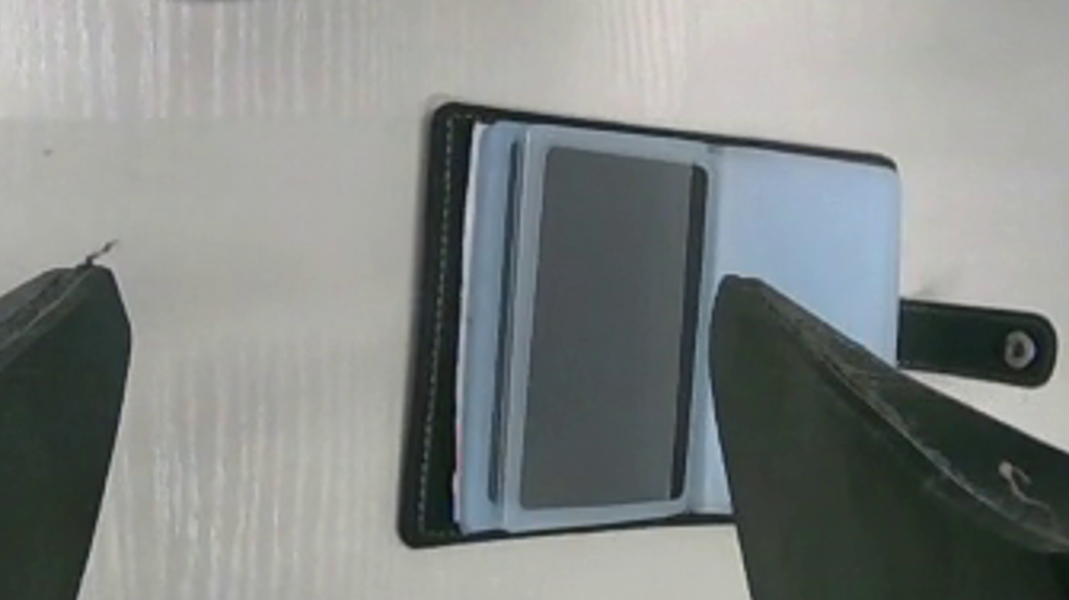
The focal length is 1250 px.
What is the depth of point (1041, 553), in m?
0.066
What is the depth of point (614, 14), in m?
0.324
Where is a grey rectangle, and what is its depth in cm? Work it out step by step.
Location: (623, 221)
Endpoints: (600, 504), (627, 157)
Apparent size = √((627 − 600)² + (504 − 157)²) = 348 px
Real size ≈ 8.5 cm
Distance from the camera = focal length × real size ÷ apparent size = 1250 × 8.5 ÷ 348 = 30.5 cm
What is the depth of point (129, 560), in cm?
25.9
